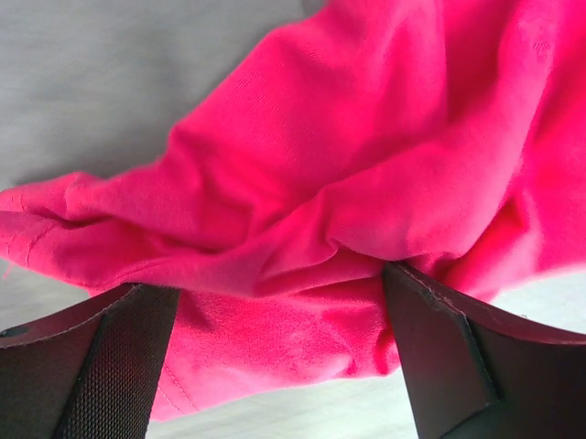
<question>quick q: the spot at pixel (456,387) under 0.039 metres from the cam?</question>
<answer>Nope</answer>
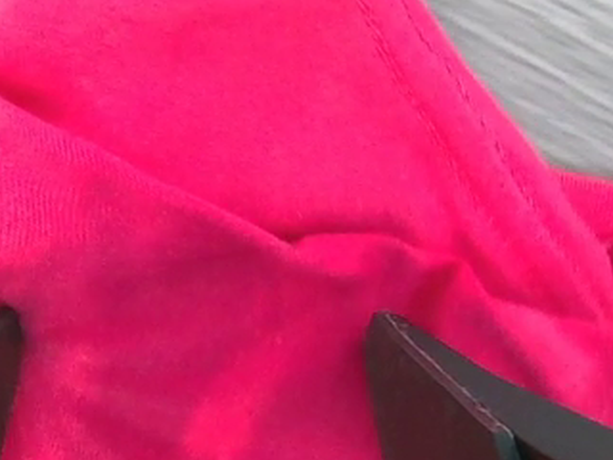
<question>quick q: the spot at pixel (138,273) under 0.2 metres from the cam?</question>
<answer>Yep</answer>
